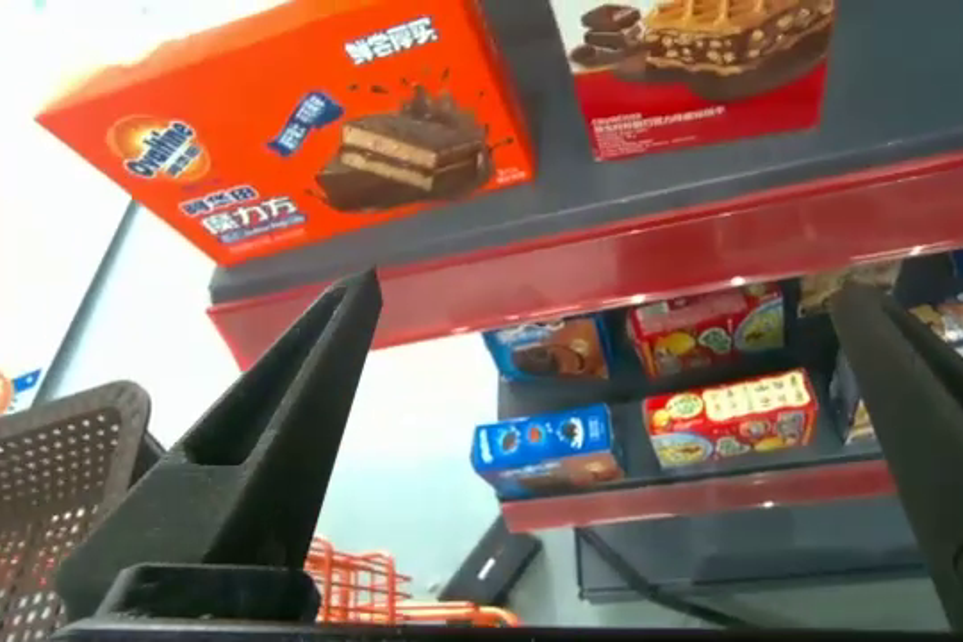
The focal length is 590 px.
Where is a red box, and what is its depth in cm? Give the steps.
Pixel: (696, 70)
Endpoints: (575, 80), (823, 80)
Size in the image = 823 - 575 = 248 px
Real size ≈ 9.6 cm
Distance from the camera = focal length · real size / size in the image = 590 · 9.6 / 248 = 22.8 cm
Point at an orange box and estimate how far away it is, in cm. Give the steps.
Pixel: (320, 118)
Endpoints: (110, 177), (501, 64)
Size in the image = √((501 - 110)² + (177 - 64)²) = 407 px
Real size ≈ 16.3 cm
Distance from the camera = focal length · real size / size in the image = 590 · 16.3 / 407 = 23.6 cm
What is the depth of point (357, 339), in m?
0.12
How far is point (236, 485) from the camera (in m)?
0.07
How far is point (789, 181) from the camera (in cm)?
24.1
